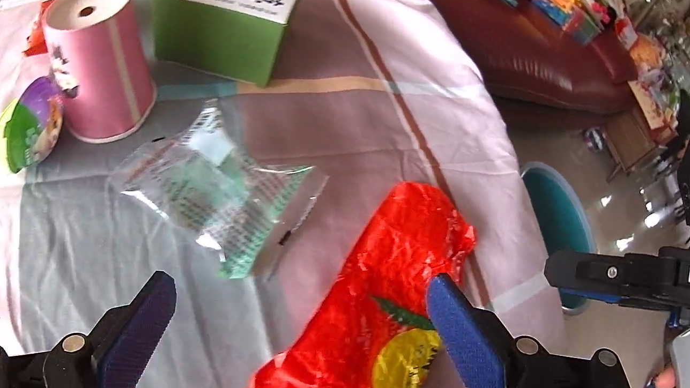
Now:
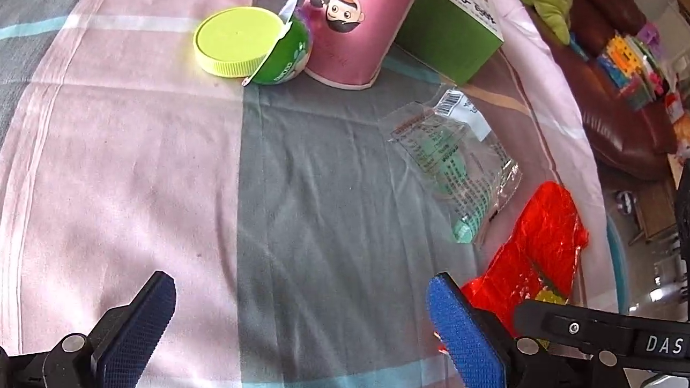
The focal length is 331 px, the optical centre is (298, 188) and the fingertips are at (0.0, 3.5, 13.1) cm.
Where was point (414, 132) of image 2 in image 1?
[144, 176]
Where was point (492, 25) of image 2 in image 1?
[272, 9]
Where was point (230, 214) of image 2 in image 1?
[15, 283]
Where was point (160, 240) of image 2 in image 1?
out of view
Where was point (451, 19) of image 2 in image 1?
[217, 21]
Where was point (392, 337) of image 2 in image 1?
[149, 382]
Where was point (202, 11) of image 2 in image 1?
[7, 102]
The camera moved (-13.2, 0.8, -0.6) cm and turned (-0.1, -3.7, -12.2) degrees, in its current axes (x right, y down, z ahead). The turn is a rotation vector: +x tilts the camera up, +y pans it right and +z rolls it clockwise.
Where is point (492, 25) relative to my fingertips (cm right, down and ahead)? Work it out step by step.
Match in image 1: (272, 9)
Lens distortion: too large to triangulate
Estimated depth ≈ 20.5 cm
Right of the camera ≈ 15.4 cm
Down from the camera ≈ -12.9 cm
Offset = (right, down, depth) − fingertips = (15.4, -12.9, 20.5) − (0.0, 3.5, 13.1) = (15.4, -16.4, 7.4) cm
Would the fingertips close on that exact spot? no
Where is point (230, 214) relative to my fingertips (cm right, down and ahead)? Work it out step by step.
Match in image 1: (15, 283)
Lens distortion: too large to triangulate
Estimated depth ≈ 14.9 cm
Right of the camera = (x − centre x) × depth / focal length = (230 − 298) × 14.9 / 331 = -3.1 cm
Down from the camera = (y − centre y) × depth / focal length = (214 − 188) × 14.9 / 331 = 1.2 cm
Offset = (right, down, depth) − fingertips = (-3.1, 1.2, 14.9) − (0.0, 3.5, 13.1) = (-3.1, -2.3, 1.8) cm
Would the fingertips close on that exact spot? no
